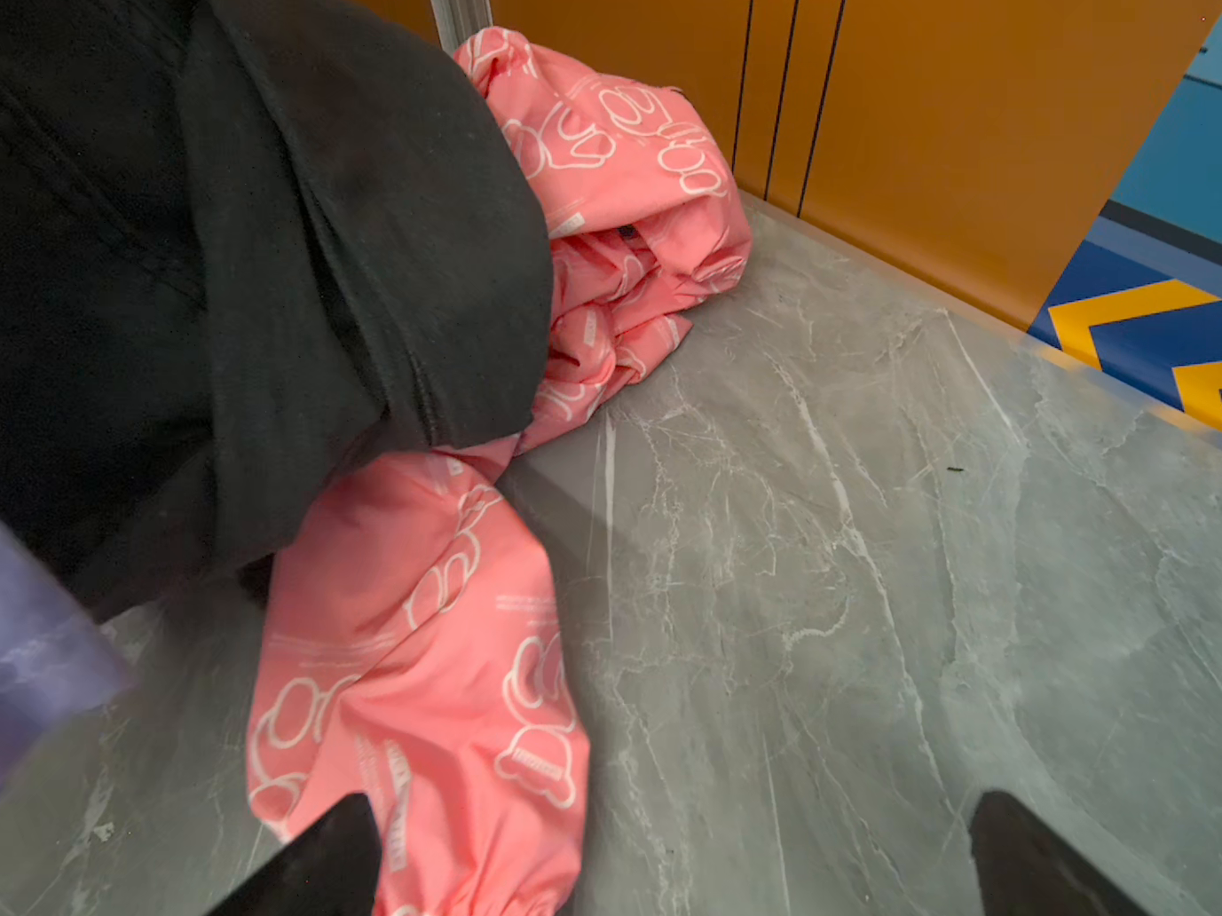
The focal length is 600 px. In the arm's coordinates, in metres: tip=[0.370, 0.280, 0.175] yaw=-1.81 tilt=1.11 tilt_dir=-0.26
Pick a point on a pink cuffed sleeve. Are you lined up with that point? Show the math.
Pink cuffed sleeve: at (413, 699)
Where the gripper would land if lowered vertically: (659, 903)
Offset right in the image: about -0.091 m
Offset up in the image: about 0.057 m
Image right, in the arm's axes = (cos(yaw), sin(yaw)) = (cos(-1.81), sin(-1.81)) = (-0.237, -0.972)
Image up, in the arm's axes = (-sin(yaw), cos(yaw)) = (0.972, -0.237)
Move = offset right * image right + offset up * image up = -0.091 * (-0.237, -0.972) + 0.057 * (0.972, -0.237) = (0.077, 0.075) m
Goal = tip + move = (0.370, 0.280) + (0.077, 0.075) = (0.447, 0.355) m
Distance to move = sqrt(0.077^2 + 0.075^2) = 0.107 m
Lined up (within 0.02 m)? 0.107 >= 0.02, so no
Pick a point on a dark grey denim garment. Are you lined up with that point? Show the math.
Dark grey denim garment: at (201, 266)
Where the gripper would land if lowered vertically: (659, 903)
Offset right in the image: about -0.143 m
Offset up in the image: about 0.145 m
Image right, in the arm's axes = (cos(yaw), sin(yaw)) = (cos(-1.81), sin(-1.81)) = (-0.237, -0.972)
Image up, in the arm's axes = (-sin(yaw), cos(yaw)) = (0.972, -0.237)
Move = offset right * image right + offset up * image up = -0.143 * (-0.237, -0.972) + 0.145 * (0.972, -0.237) = (0.175, 0.105) m
Goal = tip + move = (0.370, 0.280) + (0.175, 0.105) = (0.545, 0.385) m
Distance to move = sqrt(0.175^2 + 0.105^2) = 0.204 m
Lined up (within 0.02 m)? 0.204 >= 0.02, so no
